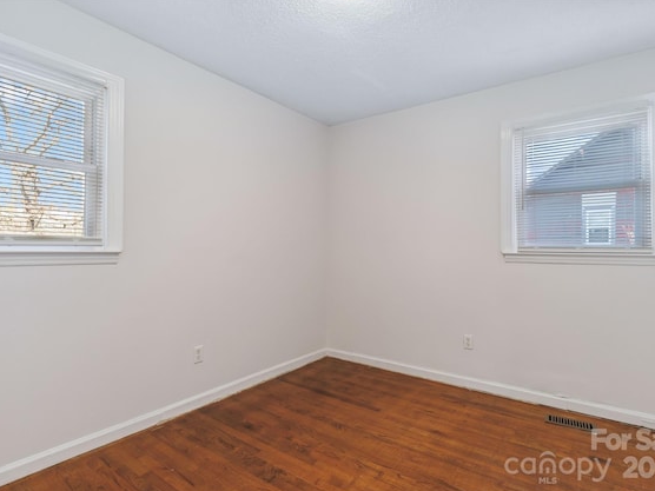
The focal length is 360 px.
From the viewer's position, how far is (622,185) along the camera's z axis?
2.40 metres

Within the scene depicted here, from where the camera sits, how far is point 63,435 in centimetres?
199

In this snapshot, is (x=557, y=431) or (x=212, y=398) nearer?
(x=557, y=431)

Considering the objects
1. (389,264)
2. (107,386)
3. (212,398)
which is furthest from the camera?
(389,264)

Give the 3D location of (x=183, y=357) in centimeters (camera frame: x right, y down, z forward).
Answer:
(-103, 80, 257)

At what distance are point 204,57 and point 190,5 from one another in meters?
0.55

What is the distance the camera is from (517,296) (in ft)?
9.10

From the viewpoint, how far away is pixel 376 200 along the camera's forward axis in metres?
3.56

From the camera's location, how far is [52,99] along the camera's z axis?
6.60ft

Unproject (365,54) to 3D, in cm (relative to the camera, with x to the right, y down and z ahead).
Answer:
(26, -130, 244)

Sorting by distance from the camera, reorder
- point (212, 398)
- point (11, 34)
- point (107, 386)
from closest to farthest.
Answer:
point (11, 34) < point (107, 386) < point (212, 398)

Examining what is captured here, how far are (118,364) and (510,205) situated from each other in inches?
117

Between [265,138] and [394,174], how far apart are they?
4.09ft

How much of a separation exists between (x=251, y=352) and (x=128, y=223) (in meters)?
1.46

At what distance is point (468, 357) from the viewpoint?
9.86 ft

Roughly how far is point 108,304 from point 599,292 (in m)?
3.23

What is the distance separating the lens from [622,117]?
2408 mm

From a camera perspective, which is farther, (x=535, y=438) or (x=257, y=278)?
(x=257, y=278)

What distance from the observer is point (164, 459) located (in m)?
2.00

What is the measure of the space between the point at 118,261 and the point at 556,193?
307 centimetres

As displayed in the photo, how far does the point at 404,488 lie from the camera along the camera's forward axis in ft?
5.77

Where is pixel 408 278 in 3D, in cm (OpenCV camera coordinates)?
(76, 31, 335)

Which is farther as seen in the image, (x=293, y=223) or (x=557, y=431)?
(x=293, y=223)
